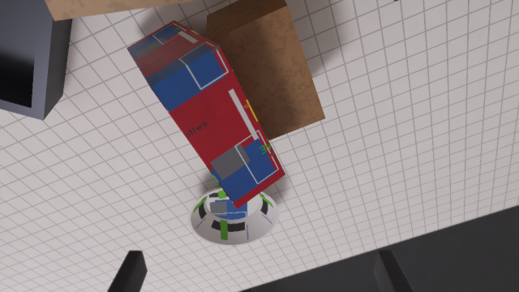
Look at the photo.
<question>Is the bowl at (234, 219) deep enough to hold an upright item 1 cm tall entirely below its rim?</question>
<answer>yes</answer>
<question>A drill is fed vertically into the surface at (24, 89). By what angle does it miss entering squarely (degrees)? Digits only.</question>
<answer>90</answer>
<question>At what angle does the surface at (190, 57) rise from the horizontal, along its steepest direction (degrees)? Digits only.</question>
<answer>89</answer>
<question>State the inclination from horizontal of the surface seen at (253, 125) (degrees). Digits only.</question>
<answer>22</answer>
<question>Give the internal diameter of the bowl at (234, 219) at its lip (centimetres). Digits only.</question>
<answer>8</answer>
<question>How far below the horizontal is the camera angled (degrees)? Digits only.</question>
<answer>52</answer>
